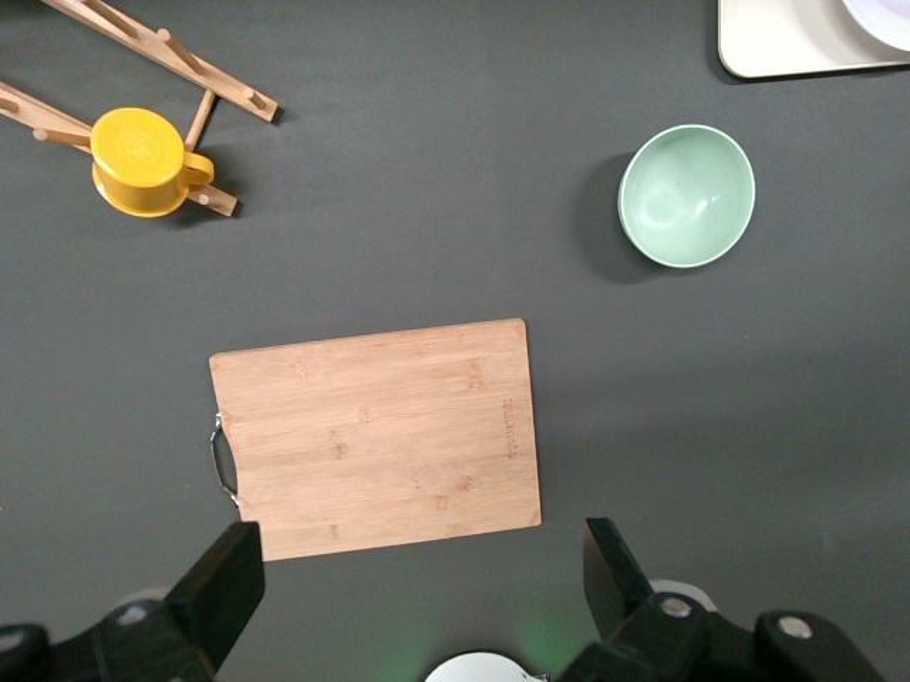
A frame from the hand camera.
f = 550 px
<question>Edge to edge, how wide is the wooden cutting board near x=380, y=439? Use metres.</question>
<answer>around 0.325 metres</answer>
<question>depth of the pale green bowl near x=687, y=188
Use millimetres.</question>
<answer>around 567 millimetres</answer>
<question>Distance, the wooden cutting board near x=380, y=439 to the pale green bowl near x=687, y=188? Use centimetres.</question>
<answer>around 41.8 centimetres</answer>
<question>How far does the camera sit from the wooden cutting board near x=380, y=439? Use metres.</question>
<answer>around 0.598 metres</answer>
